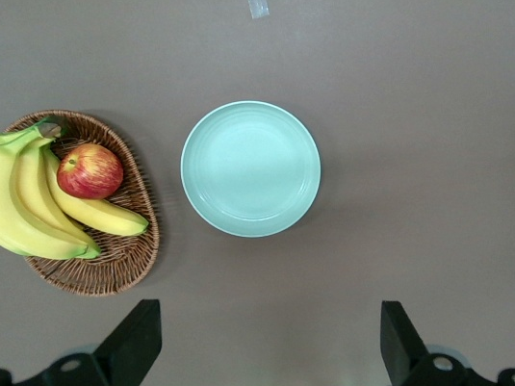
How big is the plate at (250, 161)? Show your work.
Actual size ≈ 19.7 cm
Edges: (181, 168), (320, 168)
Size in the image = 320 − 181 = 139 px
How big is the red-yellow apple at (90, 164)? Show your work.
Actual size ≈ 7.2 cm
Edges: (90, 143), (90, 198)
Size in the image = 198 − 143 = 55 px
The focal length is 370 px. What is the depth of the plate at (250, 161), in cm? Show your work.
Distance from the camera = focal length × actual size ÷ size in the image = 370 × 19.7 ÷ 139 = 52.4 cm
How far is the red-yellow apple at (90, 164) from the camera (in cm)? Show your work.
Distance from the camera = focal length × actual size ÷ size in the image = 370 × 7.2 ÷ 55 = 48.4 cm
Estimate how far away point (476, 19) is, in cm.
51.4
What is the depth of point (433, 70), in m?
0.53
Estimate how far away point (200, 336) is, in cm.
61.3
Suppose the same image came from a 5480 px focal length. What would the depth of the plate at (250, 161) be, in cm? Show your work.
Distance from the camera = focal length × actual size ÷ size in the image = 5480 × 19.7 ÷ 139 = 776.7 cm
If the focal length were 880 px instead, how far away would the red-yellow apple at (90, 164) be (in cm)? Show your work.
Distance from the camera = focal length × actual size ÷ size in the image = 880 × 7.2 ÷ 55 = 115.2 cm
